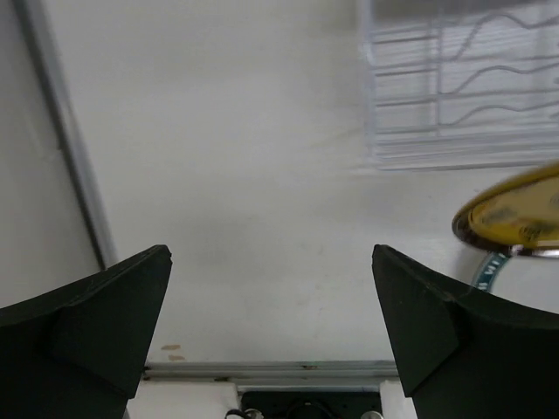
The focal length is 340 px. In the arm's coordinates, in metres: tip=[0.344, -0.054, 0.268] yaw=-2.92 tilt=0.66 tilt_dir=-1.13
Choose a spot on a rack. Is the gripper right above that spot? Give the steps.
Rack: pixel (465, 80)
Spot straight below the gripper: (314, 175)
Error right in the picture: about 0.152 m
Error up in the picture: about 0.100 m
Picture right, in the arm's axes = (cos(yaw), sin(yaw)) = (cos(-2.92), sin(-2.92)) = (-0.976, -0.220)
Picture up, in the arm's axes = (-sin(yaw), cos(yaw)) = (0.220, -0.976)
Move = error right * picture right + error up * picture up = 0.152 * (-0.976, -0.220) + 0.100 * (0.220, -0.976) = (-0.126, -0.131) m
New position = tip + move = (0.344, -0.054) + (-0.126, -0.131) = (0.218, -0.185) m
Length of the move = sqrt((-0.126)^2 + (-0.131)^2) = 0.182 m
Lined up (within 0.02 m)? 0.182 >= 0.02, so no
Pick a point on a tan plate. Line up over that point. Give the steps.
Tan plate: pixel (511, 220)
Spot straight below the gripper: (314, 175)
Error right in the picture: about 0.138 m
Error up in the picture: about -0.003 m
Picture right, in the arm's axes = (cos(yaw), sin(yaw)) = (cos(-2.92), sin(-2.92)) = (-0.976, -0.220)
Picture up, in the arm's axes = (-sin(yaw), cos(yaw)) = (0.220, -0.976)
Move = error right * picture right + error up * picture up = 0.138 * (-0.976, -0.220) + (-0.003) * (0.220, -0.976) = (-0.135, -0.027) m
New position = tip + move = (0.344, -0.054) + (-0.135, -0.027) = (0.209, -0.081) m
Length of the move = sqrt((-0.135)^2 + (-0.027)^2) = 0.138 m
Lined up to begin with (within 0.02 m)? 0.138 >= 0.02, so no
